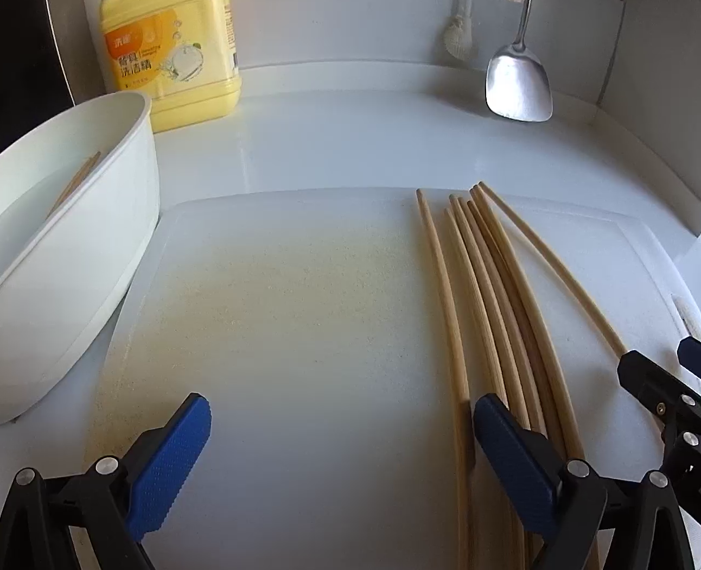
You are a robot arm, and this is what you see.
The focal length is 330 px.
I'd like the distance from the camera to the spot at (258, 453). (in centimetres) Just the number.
10.4
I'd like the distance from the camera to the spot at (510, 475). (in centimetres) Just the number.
7.5
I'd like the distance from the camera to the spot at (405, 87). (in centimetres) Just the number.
37.0
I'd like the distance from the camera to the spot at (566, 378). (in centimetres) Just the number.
12.3
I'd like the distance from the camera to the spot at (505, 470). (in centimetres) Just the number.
7.8
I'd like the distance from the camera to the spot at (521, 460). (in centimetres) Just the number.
7.2
